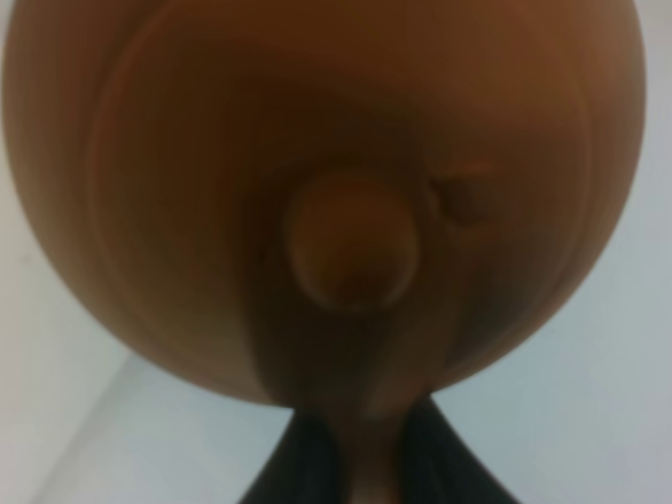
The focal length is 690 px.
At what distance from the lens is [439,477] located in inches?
3.46

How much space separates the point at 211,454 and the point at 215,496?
0.043 m

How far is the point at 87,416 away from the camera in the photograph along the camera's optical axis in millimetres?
442

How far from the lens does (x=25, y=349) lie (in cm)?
32.6

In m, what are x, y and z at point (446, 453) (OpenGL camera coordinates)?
(0.015, -0.027, -0.094)

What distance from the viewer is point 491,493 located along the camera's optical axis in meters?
0.085

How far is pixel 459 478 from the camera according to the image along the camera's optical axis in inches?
3.44

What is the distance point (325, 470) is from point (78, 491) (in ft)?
1.554

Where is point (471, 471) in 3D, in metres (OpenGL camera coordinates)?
(0.018, -0.028, -0.090)

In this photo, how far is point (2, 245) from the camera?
236mm

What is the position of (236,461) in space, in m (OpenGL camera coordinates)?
(-0.057, -0.120, -0.397)

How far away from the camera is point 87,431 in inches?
17.89

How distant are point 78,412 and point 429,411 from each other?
1.259 ft

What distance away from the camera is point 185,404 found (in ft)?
1.311

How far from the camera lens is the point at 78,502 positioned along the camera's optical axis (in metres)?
0.512
